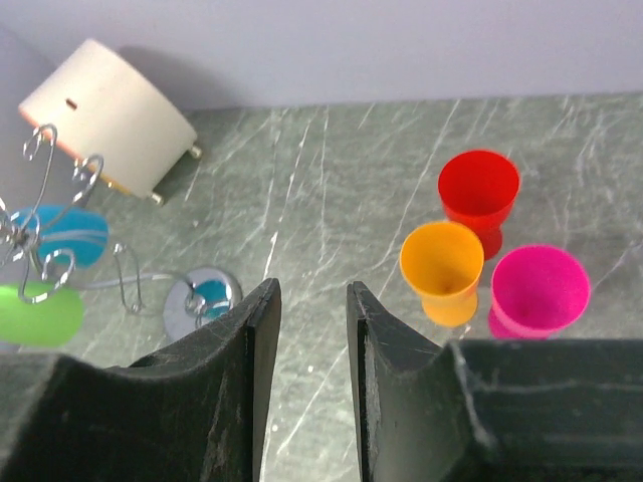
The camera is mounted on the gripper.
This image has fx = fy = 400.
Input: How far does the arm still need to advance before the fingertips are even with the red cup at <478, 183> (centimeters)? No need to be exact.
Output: Approx. 27 centimeters.
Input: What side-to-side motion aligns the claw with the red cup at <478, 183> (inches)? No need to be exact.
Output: It comes to 7 inches to the right.
